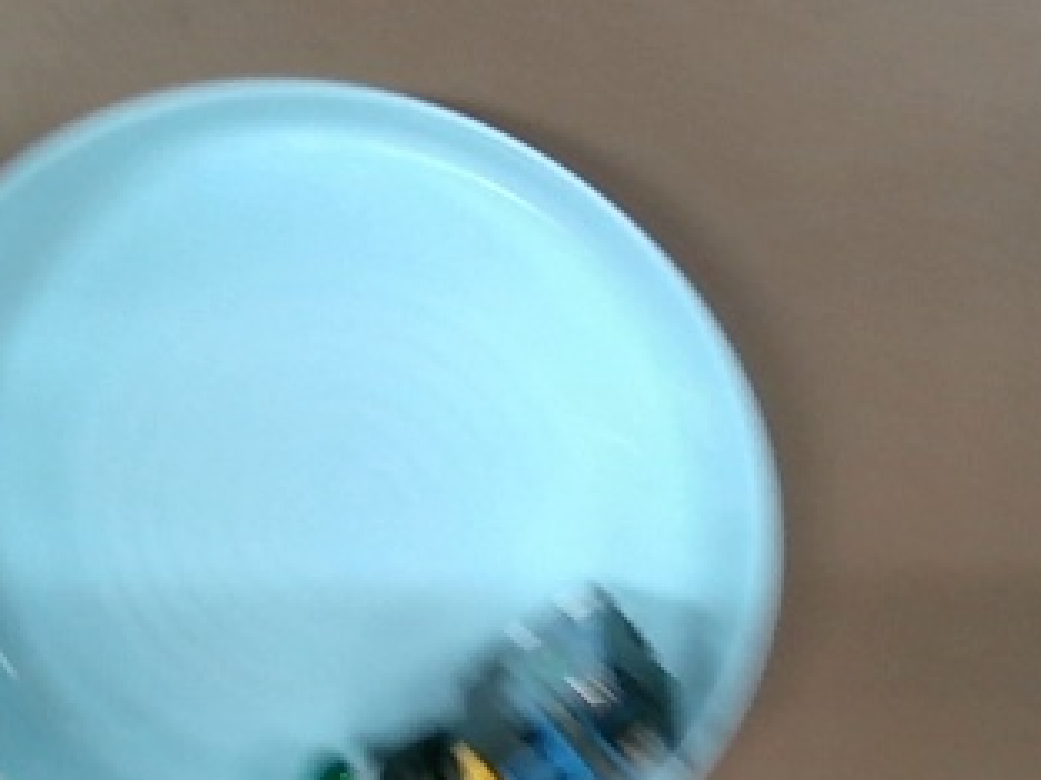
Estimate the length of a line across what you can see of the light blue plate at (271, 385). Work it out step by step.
Physical size ≈ 14.5 cm
Edge pixels: (252, 81), (357, 747)
Size in pixels = √((357 − 252)² + (747 − 81)²) = 674 px
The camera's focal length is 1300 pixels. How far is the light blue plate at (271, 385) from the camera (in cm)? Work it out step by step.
Depth = focal length × physical size ÷ size in pixels = 1300 × 14.5 ÷ 674 = 28.0 cm
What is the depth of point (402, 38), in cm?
24.8
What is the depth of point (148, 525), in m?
0.28
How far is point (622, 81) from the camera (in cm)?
25.1
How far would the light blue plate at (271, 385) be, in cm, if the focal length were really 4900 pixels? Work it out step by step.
Depth = focal length × physical size ÷ size in pixels = 4900 × 14.5 ÷ 674 = 105.4 cm
